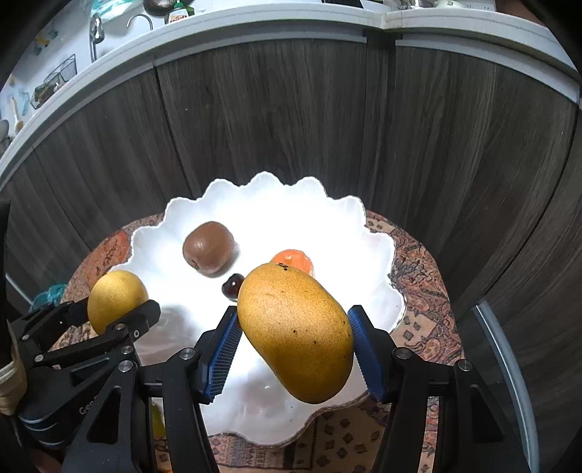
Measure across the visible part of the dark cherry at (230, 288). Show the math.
Physical span ≈ 2.7 cm
Opposite edges: (227, 298), (236, 273)
Span in the image = √((236 − 227)² + (298 − 273)²) = 27 px
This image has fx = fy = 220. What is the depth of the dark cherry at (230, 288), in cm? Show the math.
Distance from the camera = focal length × physical span ÷ span in the image = 220 × 2.7 ÷ 27 = 22.0 cm
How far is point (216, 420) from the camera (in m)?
0.118
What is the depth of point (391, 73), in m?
0.309
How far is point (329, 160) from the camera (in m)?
0.470
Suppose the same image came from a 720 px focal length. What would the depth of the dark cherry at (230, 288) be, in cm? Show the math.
Distance from the camera = focal length × physical span ÷ span in the image = 720 × 2.7 ÷ 27 = 72.0 cm
